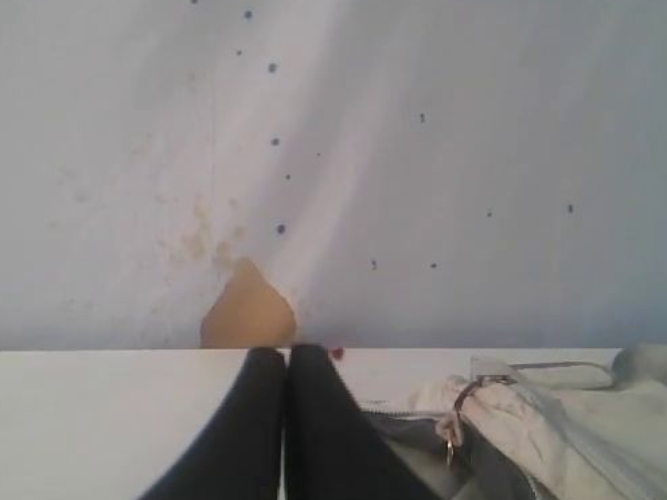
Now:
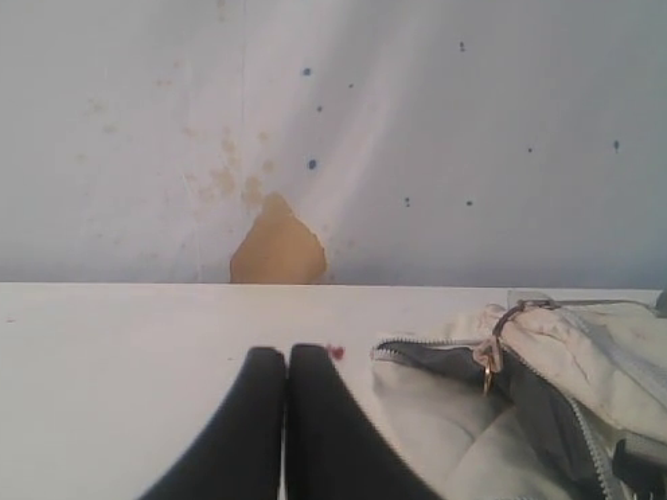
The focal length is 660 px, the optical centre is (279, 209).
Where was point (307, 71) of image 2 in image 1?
[275, 141]
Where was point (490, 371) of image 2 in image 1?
[452, 445]
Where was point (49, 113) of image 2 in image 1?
[21, 182]
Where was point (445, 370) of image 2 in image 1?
[410, 440]
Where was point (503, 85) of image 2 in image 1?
[462, 153]
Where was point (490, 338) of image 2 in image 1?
[451, 412]
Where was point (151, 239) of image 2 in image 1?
[122, 305]
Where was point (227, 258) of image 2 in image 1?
[198, 322]
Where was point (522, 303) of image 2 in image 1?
[480, 378]
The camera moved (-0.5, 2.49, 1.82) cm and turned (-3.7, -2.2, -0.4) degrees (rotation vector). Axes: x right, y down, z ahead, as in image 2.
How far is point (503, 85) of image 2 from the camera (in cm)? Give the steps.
In image 1: (462, 153)
Lens distortion: small
Corrected for the turn = (462, 153) rotated by (3.7, 2.2, 0.4) degrees = (492, 110)
Parallax in y = 110 - 85 = 25 px
Pixels from centre = 110 - 209 = -99 px
Depth = (focal length * move down - pixels from centre * move ahead) / parallax = (660 * 2.49 - (-99) * 1.82) / 25 = (1643.4 - (-180.18)) / 25 = 1823.58 / 25 = 72.9 cm
